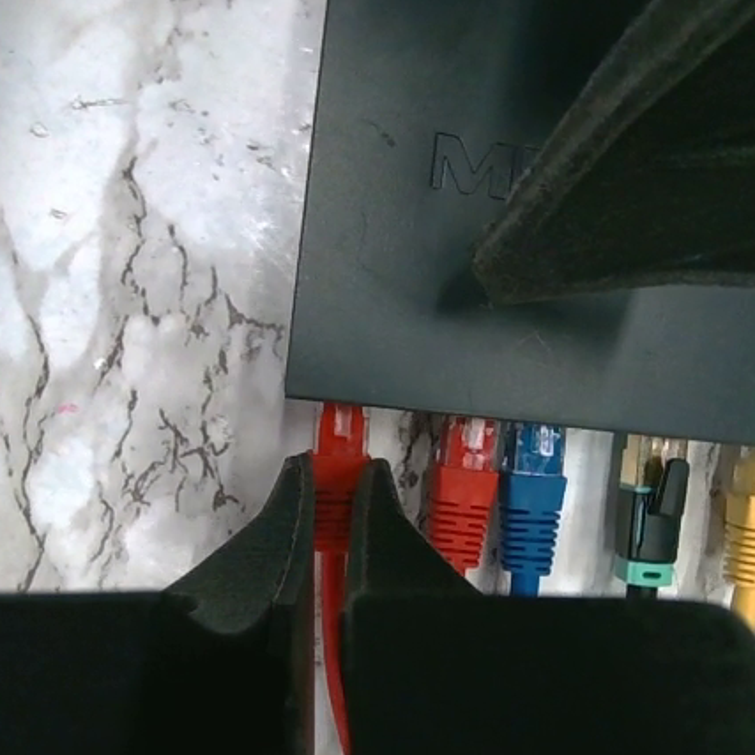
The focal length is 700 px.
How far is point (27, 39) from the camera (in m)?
0.151
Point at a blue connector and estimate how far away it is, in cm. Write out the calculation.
Pixel: (533, 483)
Endpoints: (499, 506), (558, 513)
Apparent size = √((558 - 499)² + (513 - 506)²) = 59 px
True size ≈ 1.3 cm
Depth = focal length × true size / apparent size = 700 × 1.3 / 59 = 15.4 cm
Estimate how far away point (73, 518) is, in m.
0.155
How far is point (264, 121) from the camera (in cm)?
15.7
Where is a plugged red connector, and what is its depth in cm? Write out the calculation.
Pixel: (465, 471)
Endpoints: (430, 490), (493, 499)
Apparent size = √((493 - 430)² + (499 - 490)²) = 64 px
True size ≈ 1.4 cm
Depth = focal length × true size / apparent size = 700 × 1.4 / 64 = 15.3 cm
